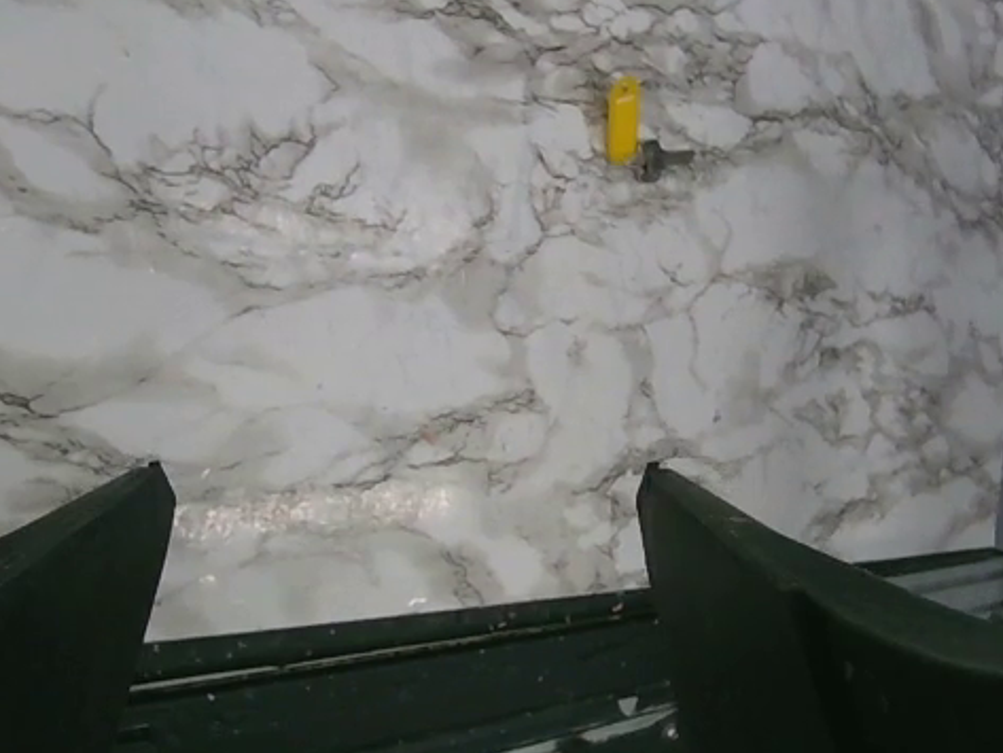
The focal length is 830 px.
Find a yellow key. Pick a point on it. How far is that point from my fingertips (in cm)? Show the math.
Where the fingertips would meet: at (402, 488), depth ≈ 14.9 cm
Yellow key: at (624, 98), depth ≈ 45.6 cm
Forward = object depth - fingertip depth = 45.6 - 14.9 = 30.7 cm
Right of the fingertips ≈ 10.9 cm
Down from the fingertips ≈ -17.5 cm
Distance = sqrt(forward^2 + right^2 + down^2) = sqrt(30.7^2 + 10.9^2 + (-17.5)^2) = 37.0 cm
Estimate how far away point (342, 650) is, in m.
0.41
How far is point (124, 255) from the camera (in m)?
0.34
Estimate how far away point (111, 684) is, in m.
0.12
